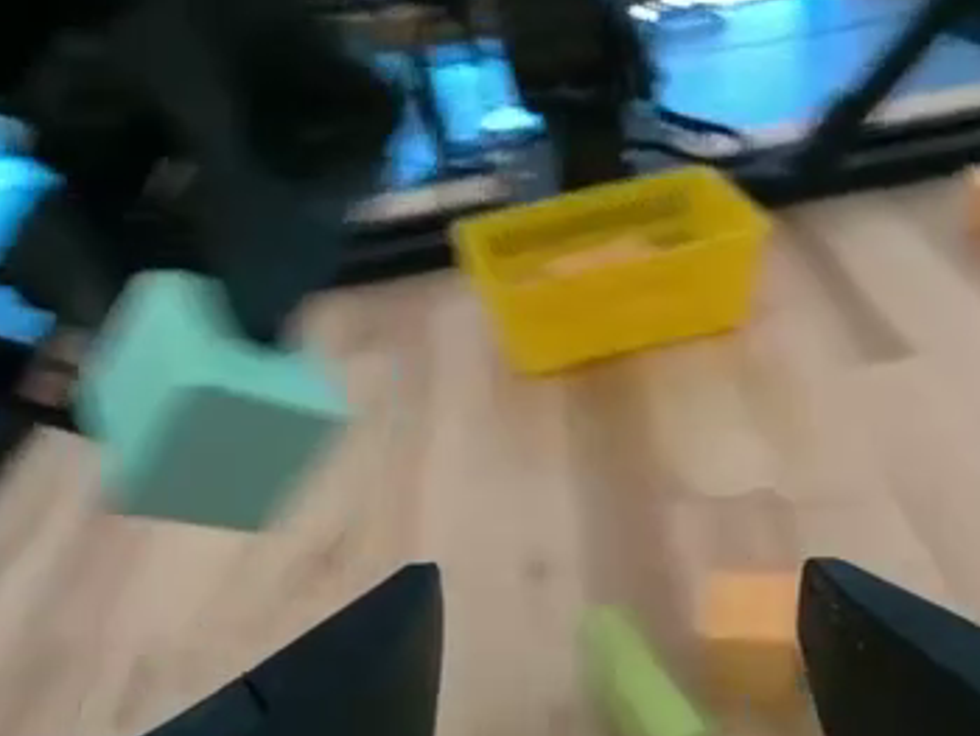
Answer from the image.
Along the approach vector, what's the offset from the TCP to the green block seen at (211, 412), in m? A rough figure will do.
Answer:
That'd be 0.04m.
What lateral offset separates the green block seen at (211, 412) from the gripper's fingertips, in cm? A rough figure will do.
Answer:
Close to 6cm left.
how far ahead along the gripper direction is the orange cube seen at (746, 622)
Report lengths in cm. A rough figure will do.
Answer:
Looks like 14cm.
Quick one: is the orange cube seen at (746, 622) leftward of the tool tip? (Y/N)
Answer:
N
